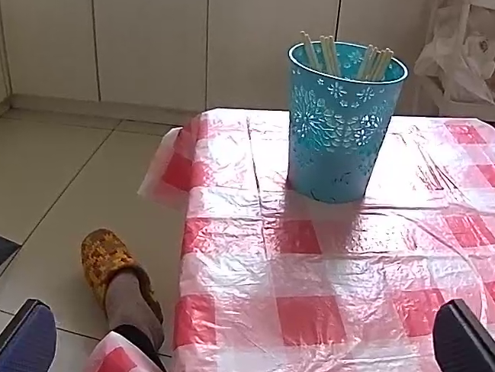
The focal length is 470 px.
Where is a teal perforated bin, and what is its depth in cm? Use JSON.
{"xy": [335, 118], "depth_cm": 48.1}
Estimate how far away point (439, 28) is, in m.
1.085
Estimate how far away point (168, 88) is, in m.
1.468
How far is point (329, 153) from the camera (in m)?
0.508
